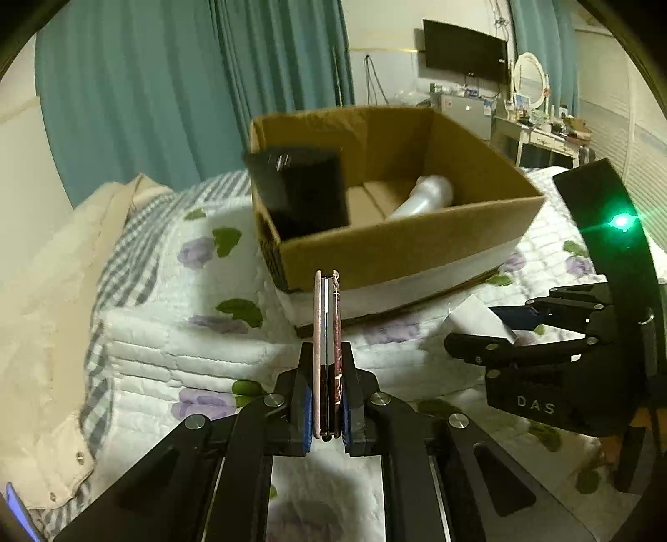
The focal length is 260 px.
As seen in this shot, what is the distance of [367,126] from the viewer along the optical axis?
0.241 metres

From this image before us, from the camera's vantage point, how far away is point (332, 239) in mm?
113

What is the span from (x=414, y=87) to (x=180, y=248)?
194.3 cm

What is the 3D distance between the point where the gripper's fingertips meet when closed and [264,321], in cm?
6.9

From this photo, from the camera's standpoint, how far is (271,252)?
0.381 feet

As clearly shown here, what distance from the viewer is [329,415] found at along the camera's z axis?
79 mm

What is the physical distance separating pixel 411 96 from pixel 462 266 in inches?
64.76

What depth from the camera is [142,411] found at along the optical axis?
11.8 centimetres

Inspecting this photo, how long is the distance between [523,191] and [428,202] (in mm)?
97

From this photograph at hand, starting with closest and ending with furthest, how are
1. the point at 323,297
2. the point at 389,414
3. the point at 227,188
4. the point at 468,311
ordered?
the point at 389,414 → the point at 323,297 → the point at 468,311 → the point at 227,188

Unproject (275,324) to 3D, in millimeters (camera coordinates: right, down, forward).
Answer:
(-35, 29, 181)

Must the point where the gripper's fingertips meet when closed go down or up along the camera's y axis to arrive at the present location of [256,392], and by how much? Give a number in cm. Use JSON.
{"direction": "down", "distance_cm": 2.8}

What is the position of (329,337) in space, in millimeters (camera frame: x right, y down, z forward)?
(2, 20, 95)

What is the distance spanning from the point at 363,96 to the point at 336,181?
1912 mm

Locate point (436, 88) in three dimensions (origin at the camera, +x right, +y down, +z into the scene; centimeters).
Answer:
(75.2, -131.5, 122.0)

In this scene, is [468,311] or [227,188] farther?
[227,188]

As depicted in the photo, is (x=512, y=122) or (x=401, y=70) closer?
(x=512, y=122)

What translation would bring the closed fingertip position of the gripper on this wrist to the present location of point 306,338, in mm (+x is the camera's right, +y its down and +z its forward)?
(-12, 3, 45)

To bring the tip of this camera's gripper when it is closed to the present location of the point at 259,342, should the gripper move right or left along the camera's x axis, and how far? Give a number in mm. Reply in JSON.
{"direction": "left", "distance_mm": 37}

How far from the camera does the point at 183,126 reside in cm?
96.9

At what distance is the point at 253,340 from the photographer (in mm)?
144

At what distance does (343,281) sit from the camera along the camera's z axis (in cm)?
14.0

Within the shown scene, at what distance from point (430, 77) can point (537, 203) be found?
191.2 centimetres

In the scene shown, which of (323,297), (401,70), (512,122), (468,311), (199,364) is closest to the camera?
(323,297)

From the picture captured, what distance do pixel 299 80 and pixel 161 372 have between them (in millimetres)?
2001

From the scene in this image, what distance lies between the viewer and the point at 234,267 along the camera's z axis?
0.217 metres

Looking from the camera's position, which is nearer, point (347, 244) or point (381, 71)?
point (347, 244)
